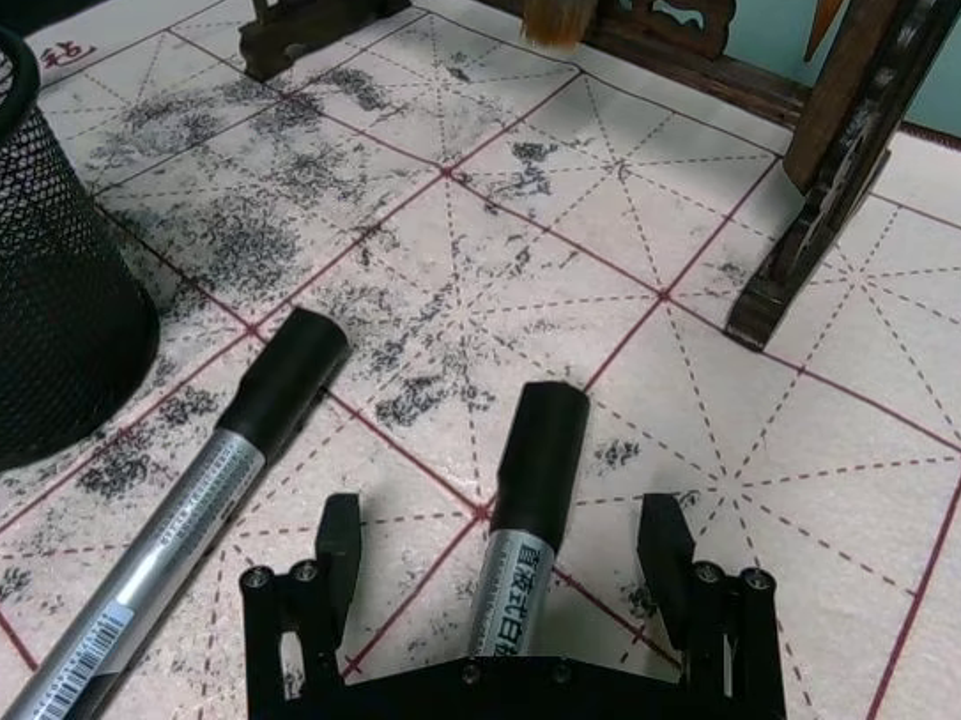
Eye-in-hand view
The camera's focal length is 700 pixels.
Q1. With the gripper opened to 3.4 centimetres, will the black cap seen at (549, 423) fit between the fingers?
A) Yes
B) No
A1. A) Yes

